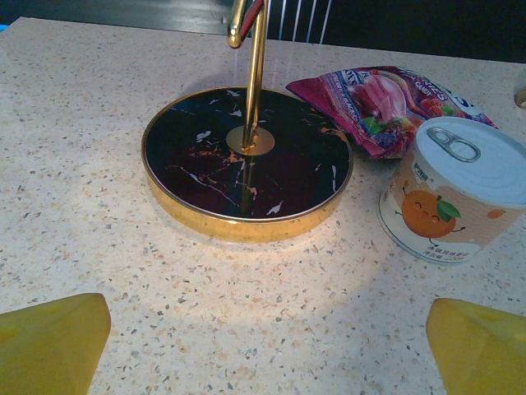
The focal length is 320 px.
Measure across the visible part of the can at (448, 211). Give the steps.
True span ≈ 9.5 cm
Edges: (422, 258), (495, 129)
Apparent span = √((495 - 422)² + (258 - 129)²) = 148 px
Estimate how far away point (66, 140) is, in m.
0.248
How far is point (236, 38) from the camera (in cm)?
11.5
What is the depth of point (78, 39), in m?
0.364
